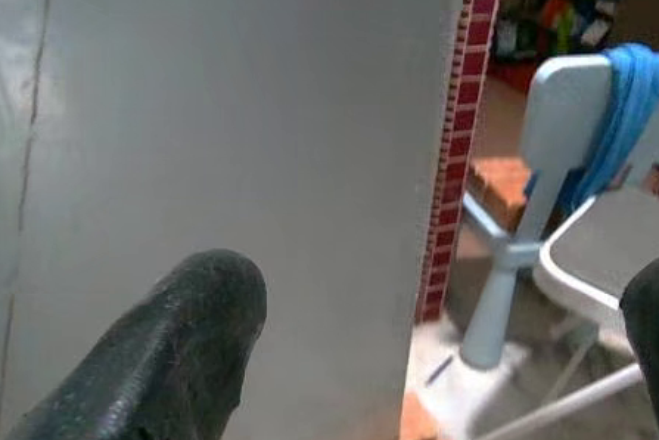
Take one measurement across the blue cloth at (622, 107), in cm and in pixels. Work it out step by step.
Physical size ~ 23.3 cm
Opposite edges: (596, 194), (642, 44)
Size in pixels = sqrt((642 - 596)**2 + (194 - 44)**2) = 157 px
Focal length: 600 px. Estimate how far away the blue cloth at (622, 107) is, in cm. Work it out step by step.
Distance = focal length * physical size / size in pixels = 600 * 23.3 / 157 = 89.0 cm
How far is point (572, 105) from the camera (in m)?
0.872
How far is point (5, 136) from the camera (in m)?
0.334
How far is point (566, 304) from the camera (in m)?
0.793
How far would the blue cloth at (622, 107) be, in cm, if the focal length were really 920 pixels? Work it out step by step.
Distance = focal length * physical size / size in pixels = 920 * 23.3 / 157 = 136.5 cm
